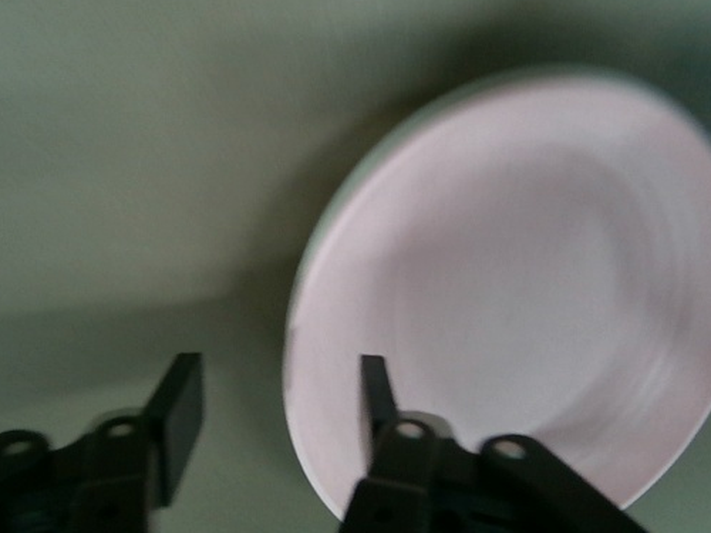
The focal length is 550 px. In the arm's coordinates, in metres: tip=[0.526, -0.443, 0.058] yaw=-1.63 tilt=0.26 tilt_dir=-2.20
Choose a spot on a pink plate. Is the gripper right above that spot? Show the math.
Pink plate: pixel (538, 249)
Where the gripper would land: (254, 320)
Gap right in the picture ≈ 0.108 m
Gap up in the picture ≈ 0.028 m
Picture right, in the arm's axes = (cos(yaw), sin(yaw)) = (cos(-1.63), sin(-1.63)) = (-0.059, -0.998)
Picture up, in the arm's axes = (-sin(yaw), cos(yaw)) = (0.998, -0.059)
Move = gap right * picture right + gap up * picture up = 0.108 * (-0.059, -0.998) + 0.028 * (0.998, -0.059) = (0.022, -0.109) m
New position = tip + move = (0.526, -0.443) + (0.022, -0.109) = (0.548, -0.552) m
Distance to move = sqrt(0.022^2 + (-0.109)^2) = 0.111 m
Lined up (within 0.02 m)? 0.111 >= 0.02, so no
